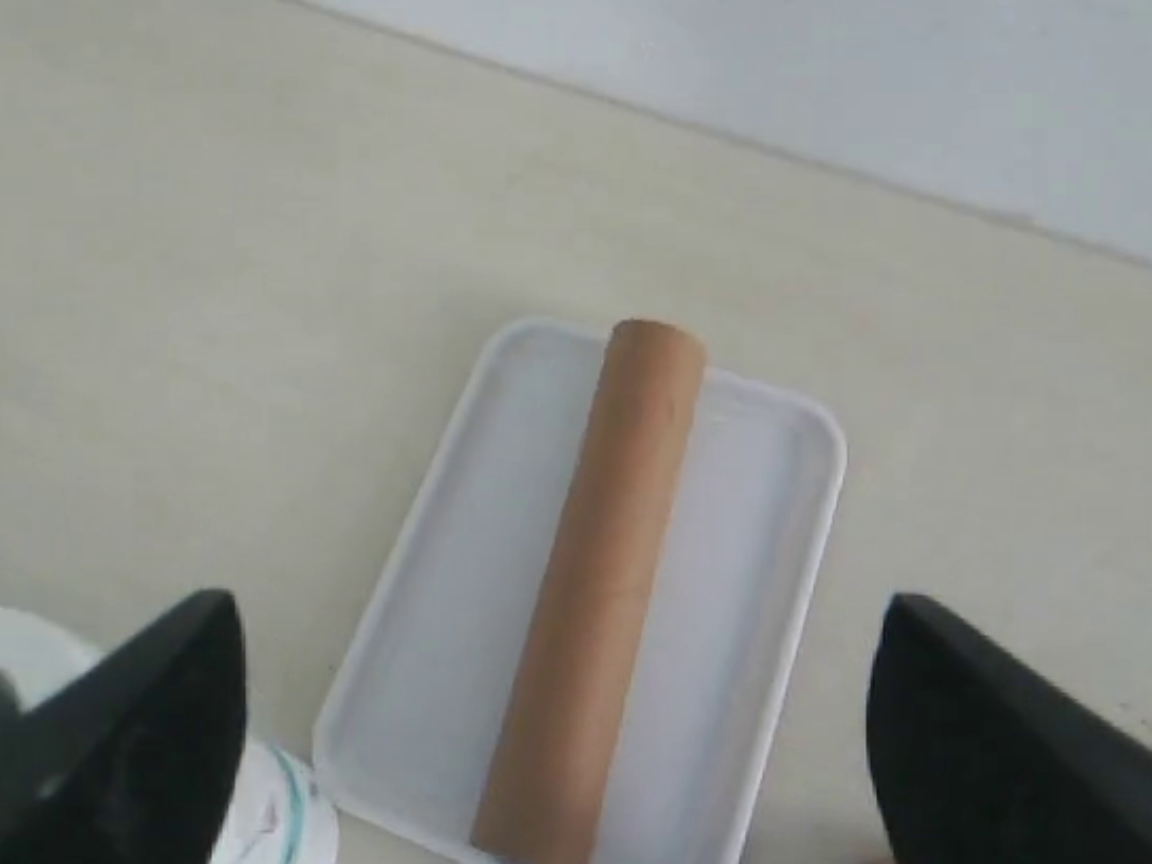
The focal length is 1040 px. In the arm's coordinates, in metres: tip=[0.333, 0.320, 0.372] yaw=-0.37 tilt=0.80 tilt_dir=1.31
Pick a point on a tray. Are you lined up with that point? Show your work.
Tray: at (407, 729)
Going straight down, the gripper lands at: (641, 825)
Offset right in the image ≈ -0.108 m
Offset up in the image ≈ 0.041 m
Image right, in the arm's axes = (cos(yaw), sin(yaw)) = (cos(-0.37), sin(-0.37)) = (0.932, -0.362)
Image up, in the arm's axes = (-sin(yaw), cos(yaw)) = (0.362, 0.932)
Move = offset right * image right + offset up * image up = -0.108 * (0.932, -0.362) + 0.041 * (0.362, 0.932) = (-0.086, 0.077) m
New position = tip + move = (0.333, 0.320) + (-0.086, 0.077) = (0.247, 0.397) m
Distance to move = sqrt((-0.086)^2 + 0.077^2) = 0.115 m
Lined up (within 0.02 m)? 0.115 >= 0.02, so no
